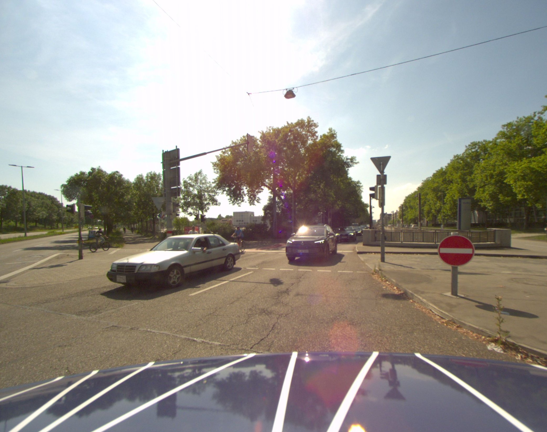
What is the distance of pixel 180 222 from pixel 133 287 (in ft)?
89.5

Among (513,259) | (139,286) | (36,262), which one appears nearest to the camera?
(139,286)

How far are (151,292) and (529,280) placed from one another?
987 centimetres

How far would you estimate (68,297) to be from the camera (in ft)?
21.8

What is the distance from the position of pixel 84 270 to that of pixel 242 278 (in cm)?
777

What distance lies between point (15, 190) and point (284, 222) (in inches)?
2944

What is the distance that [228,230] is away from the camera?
3010 centimetres

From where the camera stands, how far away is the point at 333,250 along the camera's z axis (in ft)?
39.3

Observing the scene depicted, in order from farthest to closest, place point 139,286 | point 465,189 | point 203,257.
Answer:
point 465,189
point 203,257
point 139,286

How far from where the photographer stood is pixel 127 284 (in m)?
6.17

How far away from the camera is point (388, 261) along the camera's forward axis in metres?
10.1

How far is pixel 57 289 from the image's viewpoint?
7.70m

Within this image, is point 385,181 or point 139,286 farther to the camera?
point 385,181

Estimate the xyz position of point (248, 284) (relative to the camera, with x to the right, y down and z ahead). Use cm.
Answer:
(-71, 209, 715)

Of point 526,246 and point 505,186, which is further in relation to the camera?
point 505,186

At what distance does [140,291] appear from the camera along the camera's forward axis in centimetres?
698

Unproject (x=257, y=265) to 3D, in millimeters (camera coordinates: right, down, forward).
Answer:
(-679, 2272, 10830)

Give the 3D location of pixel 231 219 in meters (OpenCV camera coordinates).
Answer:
(-5.32, 0.60, 32.03)

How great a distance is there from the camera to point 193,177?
28811 mm

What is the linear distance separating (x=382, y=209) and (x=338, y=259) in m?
3.46

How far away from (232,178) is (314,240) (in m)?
22.4

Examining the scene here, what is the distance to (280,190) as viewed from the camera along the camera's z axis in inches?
1604

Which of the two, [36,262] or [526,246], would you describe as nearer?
[36,262]
